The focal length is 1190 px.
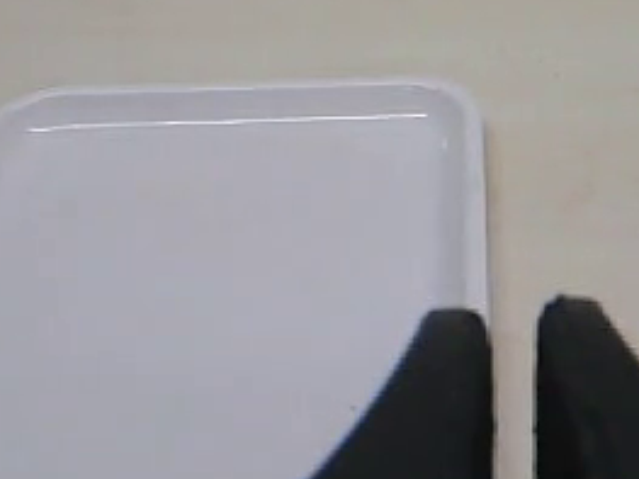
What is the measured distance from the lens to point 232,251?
434mm

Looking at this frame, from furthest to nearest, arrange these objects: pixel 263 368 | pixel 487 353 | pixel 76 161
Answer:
pixel 76 161, pixel 263 368, pixel 487 353

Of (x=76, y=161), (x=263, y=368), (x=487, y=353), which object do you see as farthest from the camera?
(x=76, y=161)

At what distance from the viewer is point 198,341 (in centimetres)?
40.1

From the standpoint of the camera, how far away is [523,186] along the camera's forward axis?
1.465 ft

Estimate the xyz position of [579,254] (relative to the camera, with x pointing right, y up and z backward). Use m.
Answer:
(0.091, -0.006, -0.414)

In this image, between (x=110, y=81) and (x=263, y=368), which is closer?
(x=263, y=368)

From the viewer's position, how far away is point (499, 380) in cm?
37.6

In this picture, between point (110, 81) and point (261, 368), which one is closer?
point (261, 368)

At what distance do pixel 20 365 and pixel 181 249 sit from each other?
6.8 cm

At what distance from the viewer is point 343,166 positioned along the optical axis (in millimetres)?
466

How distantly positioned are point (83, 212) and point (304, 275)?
0.093m

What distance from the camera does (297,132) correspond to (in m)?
0.486

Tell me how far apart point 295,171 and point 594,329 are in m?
0.361

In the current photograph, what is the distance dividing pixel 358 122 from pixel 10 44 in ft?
0.576

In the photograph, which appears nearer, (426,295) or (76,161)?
(426,295)

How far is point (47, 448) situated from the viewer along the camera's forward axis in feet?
1.231

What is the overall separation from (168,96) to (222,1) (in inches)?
3.78

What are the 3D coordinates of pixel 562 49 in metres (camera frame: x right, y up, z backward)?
(0.107, 0.083, -0.516)

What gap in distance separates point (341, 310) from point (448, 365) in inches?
12.04

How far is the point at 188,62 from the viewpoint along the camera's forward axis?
21.08 inches

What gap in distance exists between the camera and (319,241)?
432 millimetres

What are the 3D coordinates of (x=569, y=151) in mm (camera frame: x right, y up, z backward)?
(97, 34, -459)
